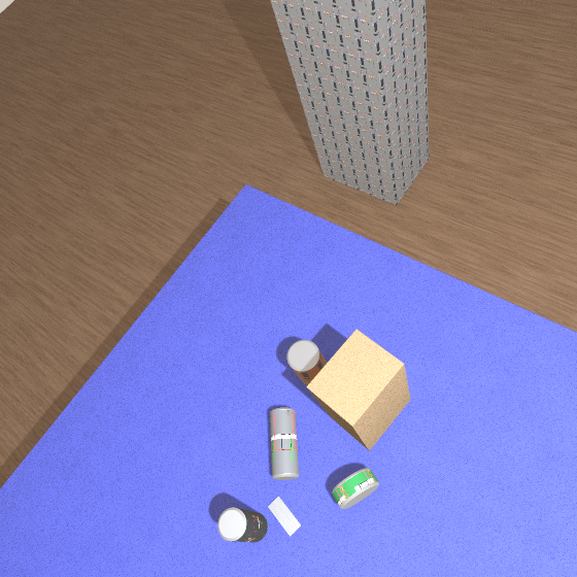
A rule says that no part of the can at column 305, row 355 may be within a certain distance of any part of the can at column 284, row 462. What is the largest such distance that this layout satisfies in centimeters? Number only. 6.0
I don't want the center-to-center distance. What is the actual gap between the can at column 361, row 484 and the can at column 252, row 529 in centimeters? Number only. 14.4
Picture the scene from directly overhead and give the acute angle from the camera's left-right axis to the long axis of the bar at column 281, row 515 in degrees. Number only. 49
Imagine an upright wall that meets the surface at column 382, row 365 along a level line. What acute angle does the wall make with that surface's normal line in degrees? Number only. 0
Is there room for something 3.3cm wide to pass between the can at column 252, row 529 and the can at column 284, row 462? yes
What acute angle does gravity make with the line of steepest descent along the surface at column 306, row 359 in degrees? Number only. 90
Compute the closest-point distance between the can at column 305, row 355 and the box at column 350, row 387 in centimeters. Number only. 5.6
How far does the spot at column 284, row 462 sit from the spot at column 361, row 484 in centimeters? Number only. 15.9
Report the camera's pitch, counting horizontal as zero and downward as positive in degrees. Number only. 59
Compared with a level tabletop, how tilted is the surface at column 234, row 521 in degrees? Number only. 0
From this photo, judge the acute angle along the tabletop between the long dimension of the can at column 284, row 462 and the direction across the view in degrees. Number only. 87
